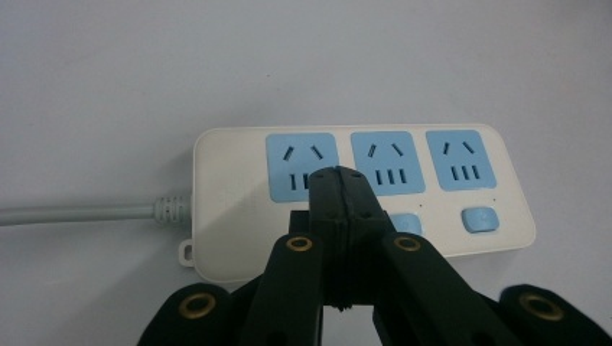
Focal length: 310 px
Taking depth into account, point [352, 101] and point [52, 167] are 17.2 centimeters apart.
The distance from the camera to point [44, 58] is 17.9 centimeters.
Point [44, 58] lies at a distance from point [12, 182] of about 7.5 centimeters.
In this image, the depth of point [570, 90] is roughly 24.2 centimeters.
In camera coordinates, point [513, 97] has a depth of 22.9 centimeters.
When point [52, 167] and point [352, 101] are compared by distance to the camera, the closer is point [52, 167].
The range from the camera to point [553, 126] is 22.5 centimeters.
Looking through the camera, point [12, 182] is about 15.3 centimeters away.
